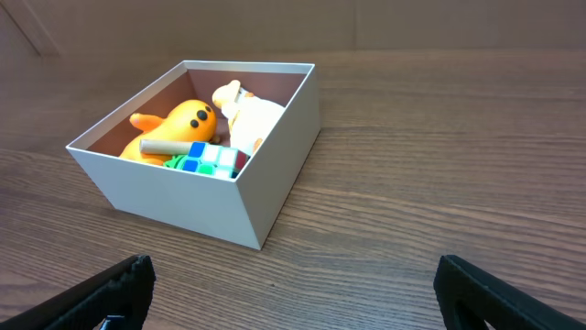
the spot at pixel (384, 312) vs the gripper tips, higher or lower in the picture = lower
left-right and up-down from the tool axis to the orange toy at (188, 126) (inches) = 4.8 to the left, then 1.3 down
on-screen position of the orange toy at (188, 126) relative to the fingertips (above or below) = above
